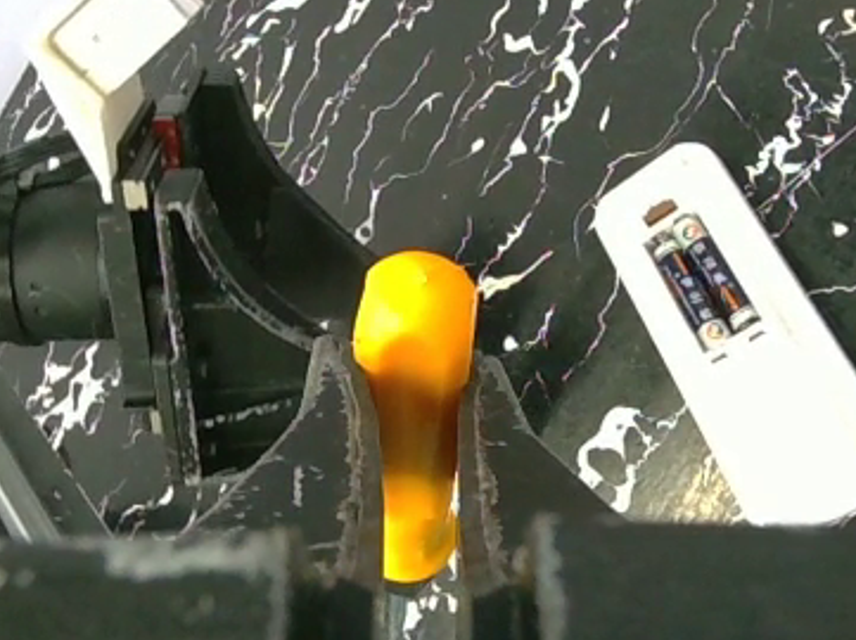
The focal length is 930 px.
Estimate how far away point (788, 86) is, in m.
0.32
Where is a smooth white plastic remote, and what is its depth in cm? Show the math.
Position in the image: (807, 449)
Edge pixels: (678, 389), (812, 304)
Apparent size = √((812 - 678)² + (389 - 304)²) = 159 px
Physical size ≈ 4.9 cm
Depth = focal length × physical size / apparent size = 930 × 4.9 / 159 = 28.7 cm
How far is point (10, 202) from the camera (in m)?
0.30
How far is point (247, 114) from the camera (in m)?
0.35
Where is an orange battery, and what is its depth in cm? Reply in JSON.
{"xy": [418, 311], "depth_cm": 11.8}
